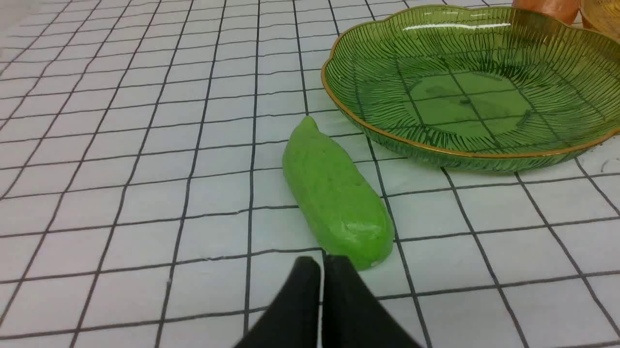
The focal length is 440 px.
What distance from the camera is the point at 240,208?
1.043 ft

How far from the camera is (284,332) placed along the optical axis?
0.255 ft

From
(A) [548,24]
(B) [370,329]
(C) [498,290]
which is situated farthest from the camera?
(A) [548,24]

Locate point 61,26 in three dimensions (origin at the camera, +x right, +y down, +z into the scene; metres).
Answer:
(-0.344, -0.210, 0.602)

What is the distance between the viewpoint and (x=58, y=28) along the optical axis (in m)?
0.60

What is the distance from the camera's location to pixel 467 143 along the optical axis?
0.35 m

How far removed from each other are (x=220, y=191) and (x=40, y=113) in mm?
233

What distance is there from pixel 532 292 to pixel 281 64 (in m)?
0.33

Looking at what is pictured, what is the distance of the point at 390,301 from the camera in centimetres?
25.7

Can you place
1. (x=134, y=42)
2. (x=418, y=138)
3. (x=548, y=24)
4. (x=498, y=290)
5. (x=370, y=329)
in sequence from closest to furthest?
(x=370, y=329), (x=498, y=290), (x=418, y=138), (x=548, y=24), (x=134, y=42)

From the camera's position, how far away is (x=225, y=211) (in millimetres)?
316

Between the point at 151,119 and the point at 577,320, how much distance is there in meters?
0.37

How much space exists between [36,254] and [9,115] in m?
0.21

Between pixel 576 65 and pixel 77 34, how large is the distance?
580 mm

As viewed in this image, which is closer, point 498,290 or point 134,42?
point 498,290

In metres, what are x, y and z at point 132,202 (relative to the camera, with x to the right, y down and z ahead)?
(-0.135, 0.017, 0.330)

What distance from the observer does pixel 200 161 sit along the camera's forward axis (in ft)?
1.18

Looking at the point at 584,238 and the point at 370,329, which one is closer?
the point at 370,329

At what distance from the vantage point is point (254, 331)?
0.257 ft

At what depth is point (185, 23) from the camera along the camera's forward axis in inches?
22.89

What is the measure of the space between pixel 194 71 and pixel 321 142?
0.23 m

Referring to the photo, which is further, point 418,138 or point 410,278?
point 418,138

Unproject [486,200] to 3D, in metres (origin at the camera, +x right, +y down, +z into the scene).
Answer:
(0.124, 0.015, 0.313)
